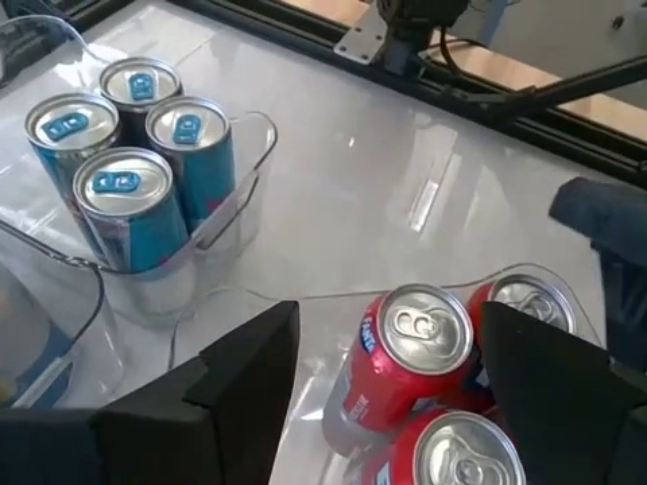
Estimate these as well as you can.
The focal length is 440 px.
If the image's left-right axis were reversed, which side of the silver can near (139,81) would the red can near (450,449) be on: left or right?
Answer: left
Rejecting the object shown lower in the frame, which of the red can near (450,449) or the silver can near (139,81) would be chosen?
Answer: the silver can
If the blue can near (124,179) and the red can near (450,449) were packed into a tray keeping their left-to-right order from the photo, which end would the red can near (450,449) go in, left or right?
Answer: right
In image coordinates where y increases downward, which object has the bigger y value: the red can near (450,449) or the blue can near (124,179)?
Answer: the red can
